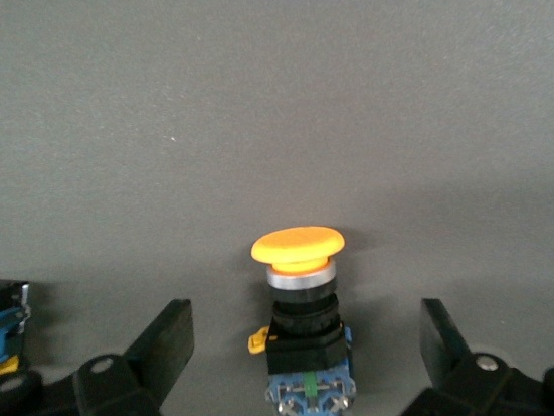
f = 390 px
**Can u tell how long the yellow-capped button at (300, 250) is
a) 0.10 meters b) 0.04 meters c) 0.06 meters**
b

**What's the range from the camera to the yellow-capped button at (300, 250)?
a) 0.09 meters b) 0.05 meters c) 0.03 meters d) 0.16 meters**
d

